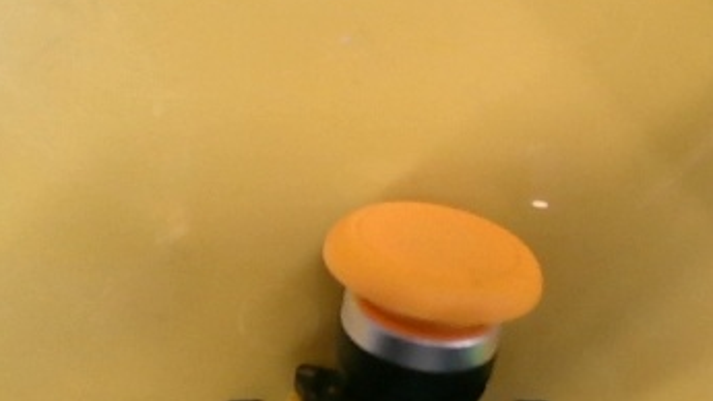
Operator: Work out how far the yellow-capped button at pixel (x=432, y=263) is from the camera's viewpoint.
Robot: Estimated at 13.4 centimetres.
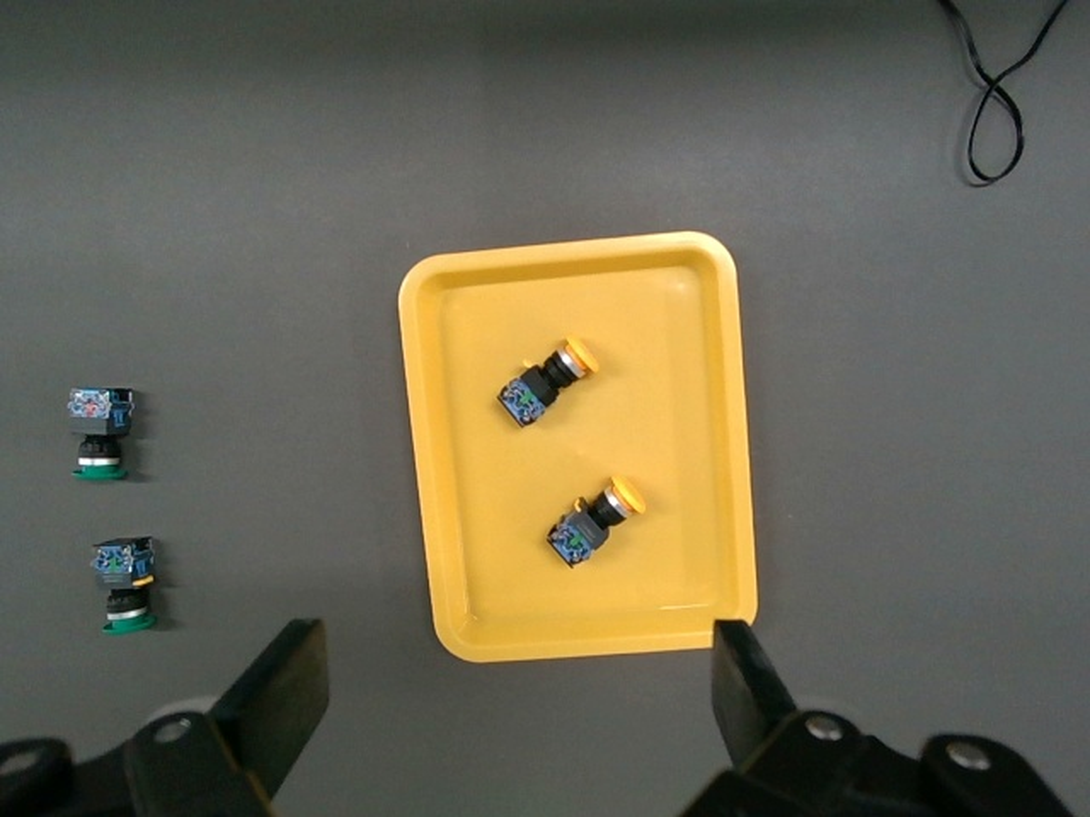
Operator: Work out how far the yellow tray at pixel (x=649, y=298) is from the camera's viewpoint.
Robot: Estimated at 53.8 centimetres.
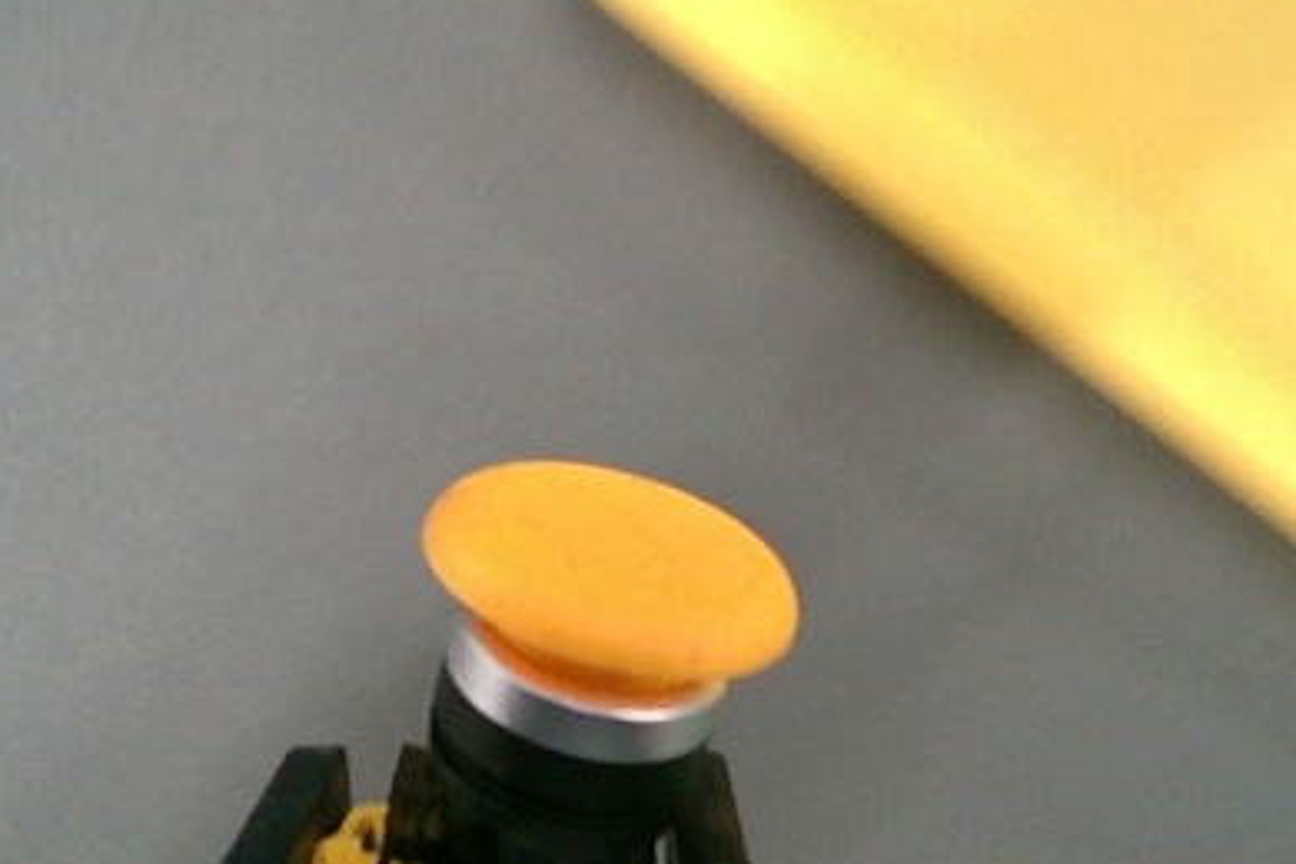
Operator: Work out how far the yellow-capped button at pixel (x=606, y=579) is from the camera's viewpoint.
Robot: Estimated at 13.0 centimetres.
